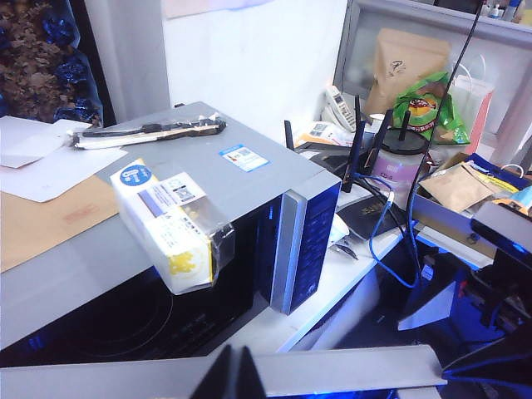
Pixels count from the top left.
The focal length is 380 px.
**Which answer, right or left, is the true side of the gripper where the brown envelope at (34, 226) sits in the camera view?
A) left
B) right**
A

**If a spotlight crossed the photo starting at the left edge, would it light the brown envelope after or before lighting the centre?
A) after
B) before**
B

